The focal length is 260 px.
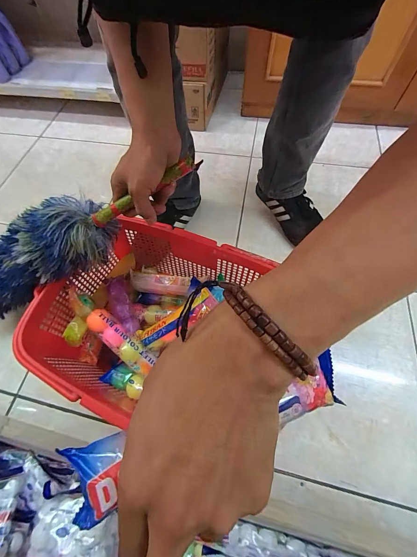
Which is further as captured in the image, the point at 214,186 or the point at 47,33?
the point at 47,33

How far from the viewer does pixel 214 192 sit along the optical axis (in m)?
0.778

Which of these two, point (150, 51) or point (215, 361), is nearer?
point (215, 361)

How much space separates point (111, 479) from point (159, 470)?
4.5 centimetres

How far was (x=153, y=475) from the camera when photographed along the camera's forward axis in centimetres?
14.3

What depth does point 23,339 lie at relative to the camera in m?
0.384

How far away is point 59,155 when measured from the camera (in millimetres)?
858

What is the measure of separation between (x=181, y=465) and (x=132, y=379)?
0.331m

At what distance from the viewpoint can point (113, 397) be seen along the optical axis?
17.25 inches

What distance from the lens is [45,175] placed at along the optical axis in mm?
841

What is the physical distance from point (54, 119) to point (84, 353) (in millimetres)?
957

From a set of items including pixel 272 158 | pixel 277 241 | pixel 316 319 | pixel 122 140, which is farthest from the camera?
pixel 122 140

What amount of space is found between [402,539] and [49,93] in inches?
57.62

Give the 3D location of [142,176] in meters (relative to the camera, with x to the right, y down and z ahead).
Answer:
(-0.082, -0.126, 0.303)

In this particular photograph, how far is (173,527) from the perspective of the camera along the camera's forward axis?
14.0 centimetres

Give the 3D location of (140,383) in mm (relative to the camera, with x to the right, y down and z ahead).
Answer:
(-113, 167, 438)

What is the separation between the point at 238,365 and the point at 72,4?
1523mm

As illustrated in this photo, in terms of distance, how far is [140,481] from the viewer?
144 millimetres

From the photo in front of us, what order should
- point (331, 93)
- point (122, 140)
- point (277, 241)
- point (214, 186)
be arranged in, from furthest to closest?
point (122, 140), point (214, 186), point (277, 241), point (331, 93)

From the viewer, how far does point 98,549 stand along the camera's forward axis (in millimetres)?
285

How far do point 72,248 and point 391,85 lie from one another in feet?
3.214

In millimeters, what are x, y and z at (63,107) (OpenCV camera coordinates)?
(-575, -678, 938)

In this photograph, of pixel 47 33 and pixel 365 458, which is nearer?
pixel 365 458
